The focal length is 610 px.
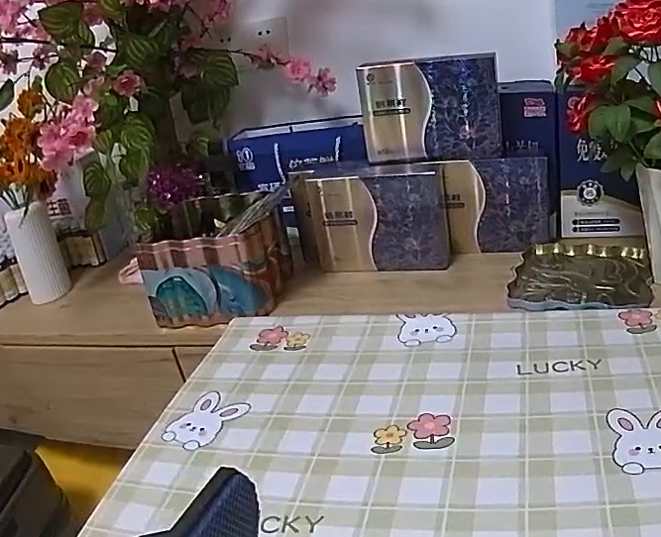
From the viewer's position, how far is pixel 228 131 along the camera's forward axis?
4.019ft

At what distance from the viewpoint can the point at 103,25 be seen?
40.17 inches

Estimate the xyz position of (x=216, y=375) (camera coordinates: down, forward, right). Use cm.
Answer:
(12.7, 73.9, -14.4)

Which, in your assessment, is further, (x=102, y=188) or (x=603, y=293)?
(x=102, y=188)

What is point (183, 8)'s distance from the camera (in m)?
0.990

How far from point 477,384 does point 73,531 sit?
0.906 meters

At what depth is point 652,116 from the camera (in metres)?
0.644

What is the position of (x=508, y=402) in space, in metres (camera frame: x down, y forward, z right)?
(0.135, 0.579, 0.175)

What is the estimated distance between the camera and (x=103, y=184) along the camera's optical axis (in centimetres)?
114.3

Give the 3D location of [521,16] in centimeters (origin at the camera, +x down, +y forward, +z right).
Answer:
(-44.6, 96.4, 31.1)

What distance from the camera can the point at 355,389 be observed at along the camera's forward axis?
25.86 inches

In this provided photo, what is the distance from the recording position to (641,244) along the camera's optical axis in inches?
36.34

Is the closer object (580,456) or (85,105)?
(580,456)

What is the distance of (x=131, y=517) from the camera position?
1.725 ft

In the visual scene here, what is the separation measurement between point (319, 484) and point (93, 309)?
736 millimetres

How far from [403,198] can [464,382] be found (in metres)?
0.392

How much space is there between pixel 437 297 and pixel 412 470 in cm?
40.1

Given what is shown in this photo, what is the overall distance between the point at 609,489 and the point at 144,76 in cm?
95.4

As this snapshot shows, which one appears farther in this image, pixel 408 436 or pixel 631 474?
pixel 408 436

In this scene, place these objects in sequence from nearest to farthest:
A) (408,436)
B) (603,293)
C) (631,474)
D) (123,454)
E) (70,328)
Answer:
(631,474) → (408,436) → (603,293) → (70,328) → (123,454)

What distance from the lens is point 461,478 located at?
49.7 centimetres

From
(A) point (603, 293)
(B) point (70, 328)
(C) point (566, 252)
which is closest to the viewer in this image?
(A) point (603, 293)

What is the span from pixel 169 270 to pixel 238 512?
842mm
